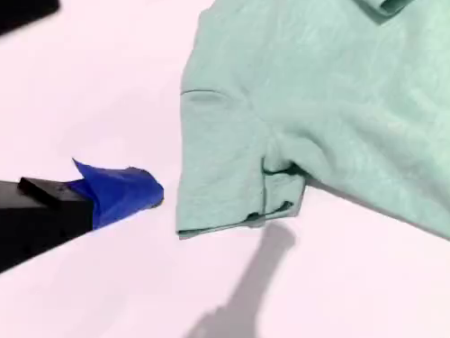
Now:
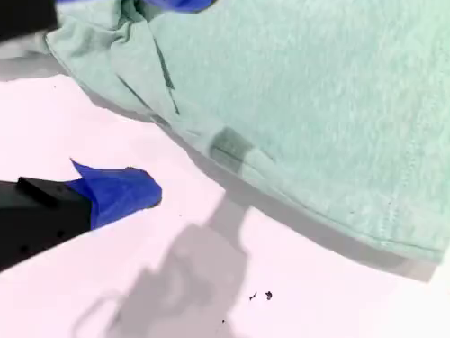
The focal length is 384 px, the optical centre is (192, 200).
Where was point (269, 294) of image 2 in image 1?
out of view
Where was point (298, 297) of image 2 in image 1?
out of view
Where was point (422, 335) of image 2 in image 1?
out of view
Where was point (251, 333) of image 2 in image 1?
out of view
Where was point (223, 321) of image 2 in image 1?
out of view
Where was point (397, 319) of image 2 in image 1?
out of view
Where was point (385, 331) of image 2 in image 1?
out of view
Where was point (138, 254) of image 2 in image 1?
out of view
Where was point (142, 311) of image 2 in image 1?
out of view
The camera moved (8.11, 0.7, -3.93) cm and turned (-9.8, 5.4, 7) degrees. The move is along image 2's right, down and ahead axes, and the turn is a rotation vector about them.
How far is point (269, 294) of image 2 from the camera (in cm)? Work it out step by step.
Same point in image 1: out of view, so can't triangulate
Depth ≈ 15.3 cm
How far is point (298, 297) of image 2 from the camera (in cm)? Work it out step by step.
Same point in image 1: out of view, so can't triangulate
Depth ≈ 14.6 cm
